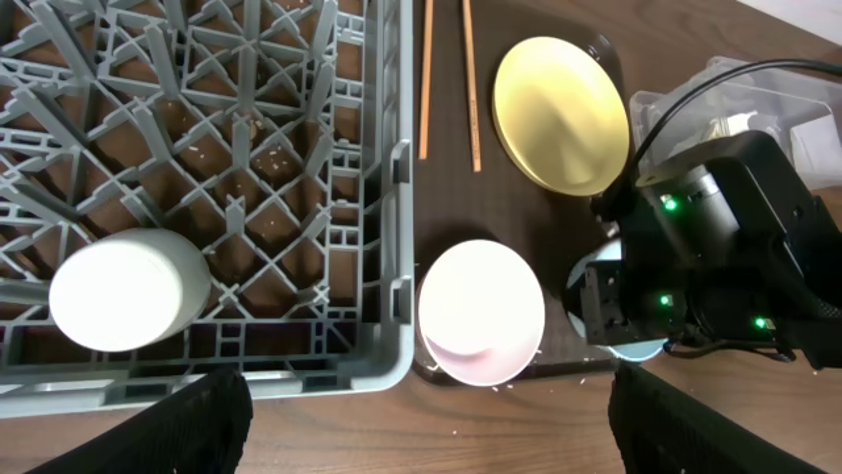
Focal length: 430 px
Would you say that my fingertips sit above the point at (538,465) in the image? yes
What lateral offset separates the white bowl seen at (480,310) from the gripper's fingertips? 5.3 cm to the right
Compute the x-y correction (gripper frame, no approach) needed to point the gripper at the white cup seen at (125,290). 15.1 cm to the left, 4.6 cm down
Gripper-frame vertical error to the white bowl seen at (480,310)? 16.5 cm down
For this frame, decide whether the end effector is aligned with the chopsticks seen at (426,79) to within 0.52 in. no
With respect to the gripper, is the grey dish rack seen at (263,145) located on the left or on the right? left
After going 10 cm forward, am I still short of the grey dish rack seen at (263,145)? yes
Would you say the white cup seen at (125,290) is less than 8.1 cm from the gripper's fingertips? no
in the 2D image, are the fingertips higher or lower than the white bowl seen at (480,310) lower
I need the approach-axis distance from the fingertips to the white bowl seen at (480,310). 26.0 cm
